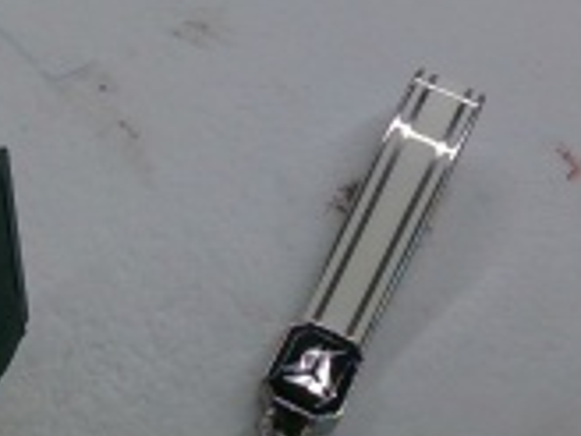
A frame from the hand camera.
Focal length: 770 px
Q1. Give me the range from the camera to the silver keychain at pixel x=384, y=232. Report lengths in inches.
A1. 6.8 in.

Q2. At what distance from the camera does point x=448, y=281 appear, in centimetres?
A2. 17.7 cm.

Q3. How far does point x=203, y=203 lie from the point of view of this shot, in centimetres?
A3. 18.1 cm.

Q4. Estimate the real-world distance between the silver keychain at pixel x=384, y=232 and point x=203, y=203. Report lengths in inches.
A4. 1.7 in.

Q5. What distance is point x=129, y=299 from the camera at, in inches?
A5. 6.5 in.

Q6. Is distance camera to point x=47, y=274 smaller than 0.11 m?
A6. No.

